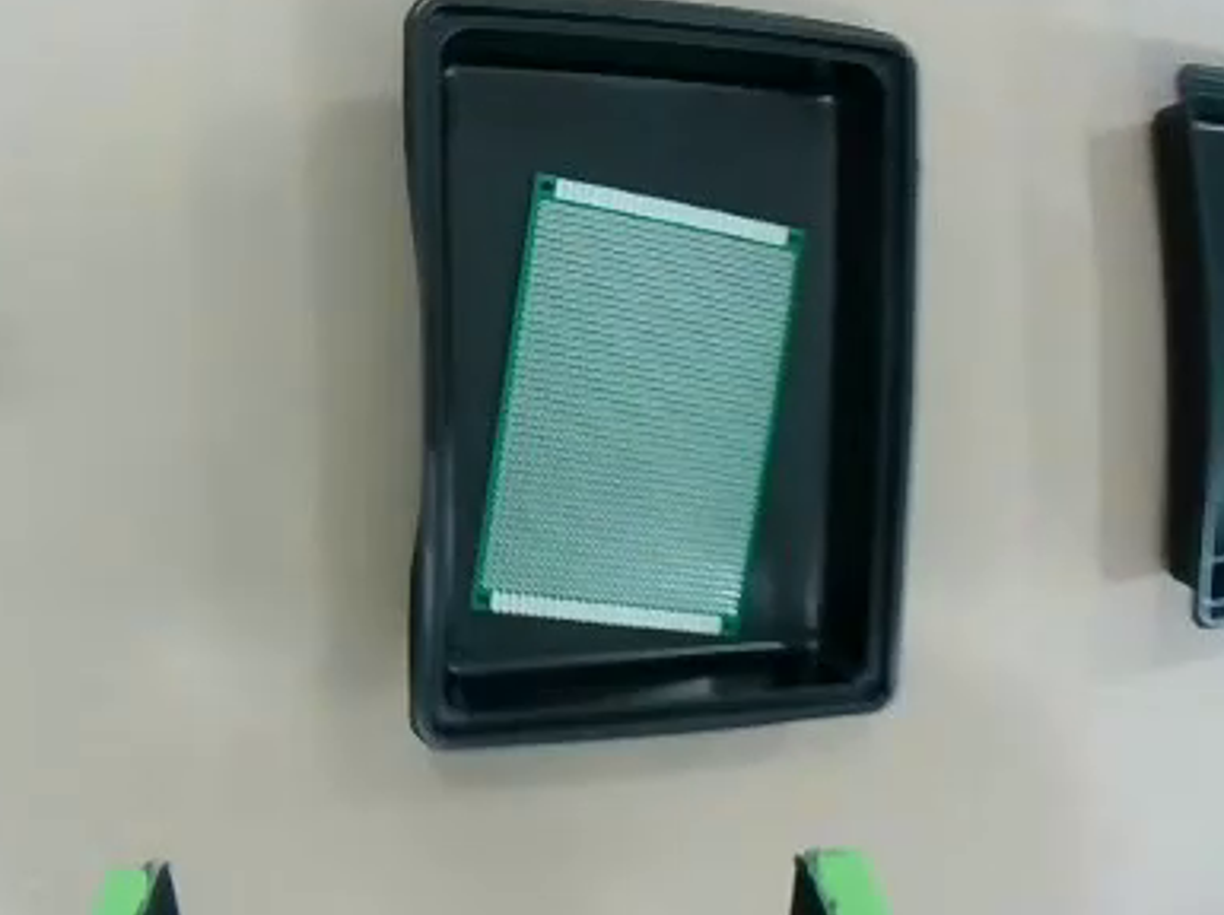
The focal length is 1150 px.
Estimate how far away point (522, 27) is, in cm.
26.5
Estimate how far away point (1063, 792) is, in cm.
37.4
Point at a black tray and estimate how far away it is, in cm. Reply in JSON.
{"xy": [780, 119], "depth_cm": 30.7}
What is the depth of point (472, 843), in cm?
32.7
